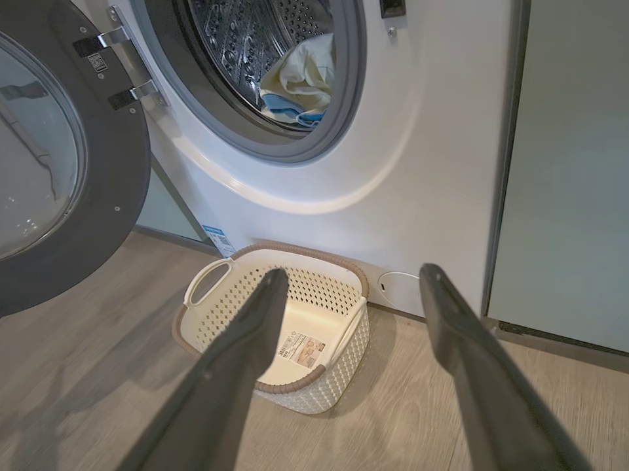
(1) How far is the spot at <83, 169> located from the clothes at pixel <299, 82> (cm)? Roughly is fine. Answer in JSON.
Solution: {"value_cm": 34}
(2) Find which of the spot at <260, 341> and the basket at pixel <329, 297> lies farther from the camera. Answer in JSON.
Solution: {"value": "basket at pixel <329, 297>"}
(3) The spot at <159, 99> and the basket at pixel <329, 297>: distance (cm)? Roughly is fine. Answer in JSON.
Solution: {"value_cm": 42}
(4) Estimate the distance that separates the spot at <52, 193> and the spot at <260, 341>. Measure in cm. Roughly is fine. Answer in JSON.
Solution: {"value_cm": 53}
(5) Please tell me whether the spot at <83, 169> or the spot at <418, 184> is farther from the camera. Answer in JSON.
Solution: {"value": "spot at <83, 169>"}
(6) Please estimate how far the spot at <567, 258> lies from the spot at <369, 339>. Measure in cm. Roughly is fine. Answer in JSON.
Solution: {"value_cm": 34}
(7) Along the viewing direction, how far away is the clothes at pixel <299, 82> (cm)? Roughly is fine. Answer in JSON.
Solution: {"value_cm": 52}
